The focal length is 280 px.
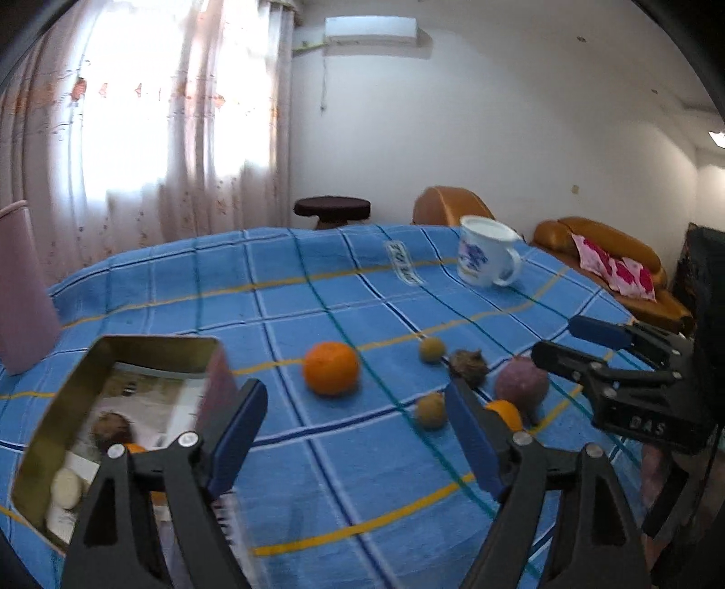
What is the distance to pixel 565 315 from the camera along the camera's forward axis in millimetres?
325

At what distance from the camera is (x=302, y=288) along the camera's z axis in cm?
37.0

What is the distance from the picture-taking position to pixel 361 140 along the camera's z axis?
2134 millimetres

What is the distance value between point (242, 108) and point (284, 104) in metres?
0.57

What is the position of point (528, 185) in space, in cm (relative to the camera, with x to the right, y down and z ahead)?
(163.6, -117.7, 204.2)

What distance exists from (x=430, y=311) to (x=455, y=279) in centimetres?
13.3

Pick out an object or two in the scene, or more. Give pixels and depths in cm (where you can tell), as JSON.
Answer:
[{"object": "open metal tin", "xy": [113, 358]}, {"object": "purple fruit", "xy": [521, 385], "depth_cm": 18.0}, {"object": "spiky brown fruit", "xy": [469, 363], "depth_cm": 23.0}]

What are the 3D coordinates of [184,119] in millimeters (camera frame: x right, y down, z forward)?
(-805, -899, 891)

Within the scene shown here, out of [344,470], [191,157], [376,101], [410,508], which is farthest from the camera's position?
[376,101]

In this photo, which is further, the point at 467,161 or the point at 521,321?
the point at 467,161

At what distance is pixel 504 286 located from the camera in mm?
424

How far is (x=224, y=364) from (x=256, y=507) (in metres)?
0.11

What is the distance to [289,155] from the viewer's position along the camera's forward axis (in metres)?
2.21

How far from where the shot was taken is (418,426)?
0.641 ft

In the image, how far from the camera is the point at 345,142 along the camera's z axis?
7.077 ft

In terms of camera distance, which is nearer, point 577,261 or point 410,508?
point 410,508

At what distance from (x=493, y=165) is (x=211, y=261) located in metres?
2.55

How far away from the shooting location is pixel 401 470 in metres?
0.16
